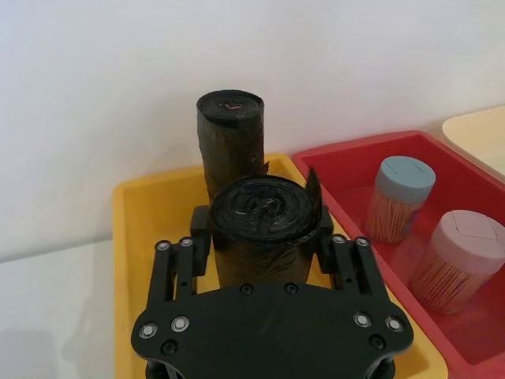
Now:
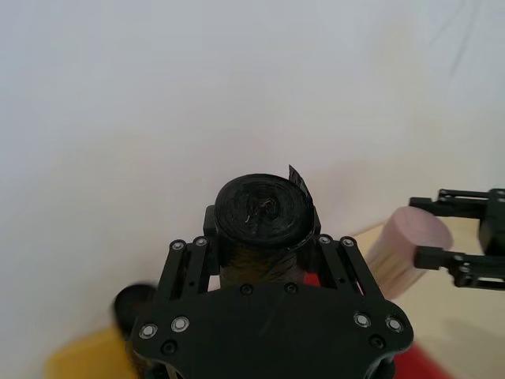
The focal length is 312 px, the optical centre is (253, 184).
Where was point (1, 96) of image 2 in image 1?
out of view
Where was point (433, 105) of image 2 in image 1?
out of view
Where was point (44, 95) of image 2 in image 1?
out of view
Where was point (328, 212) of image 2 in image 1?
[434, 75]
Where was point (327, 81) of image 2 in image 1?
out of view
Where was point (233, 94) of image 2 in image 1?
out of view
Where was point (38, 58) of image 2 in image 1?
out of view
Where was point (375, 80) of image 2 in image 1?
out of view
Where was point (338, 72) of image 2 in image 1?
out of view
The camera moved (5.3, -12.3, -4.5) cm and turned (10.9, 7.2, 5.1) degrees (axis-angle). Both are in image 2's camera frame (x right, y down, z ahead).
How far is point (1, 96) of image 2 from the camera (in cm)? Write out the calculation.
Same point in image 1: out of view, so can't triangulate
Depth by eye ~ 24.3 cm
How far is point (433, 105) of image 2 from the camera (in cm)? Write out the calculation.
Same point in image 1: out of view, so can't triangulate
Depth by eye ~ 44.9 cm
